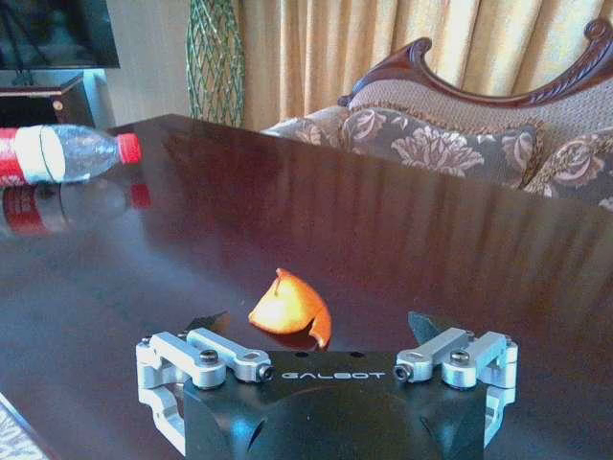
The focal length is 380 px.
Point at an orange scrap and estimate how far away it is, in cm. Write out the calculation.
Location: (289, 309)
Edge pixels: (264, 294), (331, 333)
Apparent size = sqrt((331 - 264)^2 + (333 - 294)^2) = 78 px
Physical size ≈ 5.0 cm
Depth = focal length * physical size / apparent size = 380 * 5.0 / 78 = 24.4 cm
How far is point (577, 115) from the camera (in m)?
1.249
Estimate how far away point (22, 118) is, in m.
1.904
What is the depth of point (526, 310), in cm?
25.2
